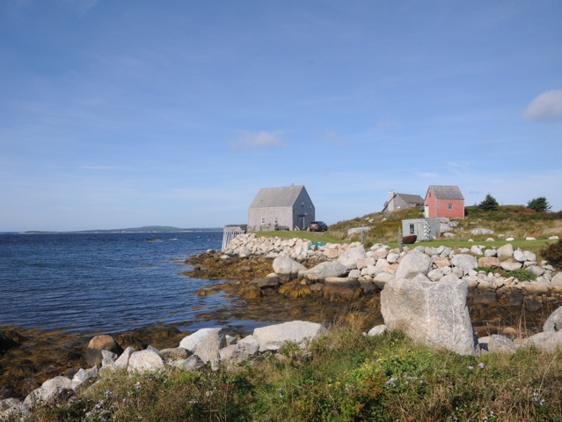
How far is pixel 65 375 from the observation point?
32.9ft

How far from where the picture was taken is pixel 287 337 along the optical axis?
10.1 m

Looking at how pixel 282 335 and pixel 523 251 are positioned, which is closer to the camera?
pixel 282 335

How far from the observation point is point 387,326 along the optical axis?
29.3 feet

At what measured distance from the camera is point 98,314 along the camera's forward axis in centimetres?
1785

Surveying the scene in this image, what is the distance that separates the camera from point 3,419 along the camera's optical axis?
5421mm

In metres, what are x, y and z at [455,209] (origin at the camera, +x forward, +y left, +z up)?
(52.85, -20.97, 0.19)

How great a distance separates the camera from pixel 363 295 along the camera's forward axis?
20.2 meters

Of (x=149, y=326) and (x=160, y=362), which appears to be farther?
(x=149, y=326)

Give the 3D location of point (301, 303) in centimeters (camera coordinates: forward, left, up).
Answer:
(1913, -88, -405)

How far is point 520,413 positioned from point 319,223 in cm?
4902

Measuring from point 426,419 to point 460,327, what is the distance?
3401 millimetres

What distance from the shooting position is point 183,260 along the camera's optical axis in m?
44.4

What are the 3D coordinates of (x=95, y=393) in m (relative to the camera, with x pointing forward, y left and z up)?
(6.28, 2.68, -2.63)

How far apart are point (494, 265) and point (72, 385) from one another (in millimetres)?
18968

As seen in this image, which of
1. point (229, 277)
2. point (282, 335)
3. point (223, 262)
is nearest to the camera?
point (282, 335)

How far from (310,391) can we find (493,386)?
7.04ft

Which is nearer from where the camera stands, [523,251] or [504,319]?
[504,319]

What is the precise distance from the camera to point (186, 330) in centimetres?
1502

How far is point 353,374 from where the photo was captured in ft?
19.1

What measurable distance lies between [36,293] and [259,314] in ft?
44.6

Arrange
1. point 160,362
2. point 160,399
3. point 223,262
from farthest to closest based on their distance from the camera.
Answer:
point 223,262
point 160,362
point 160,399

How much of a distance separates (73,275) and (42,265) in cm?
1022
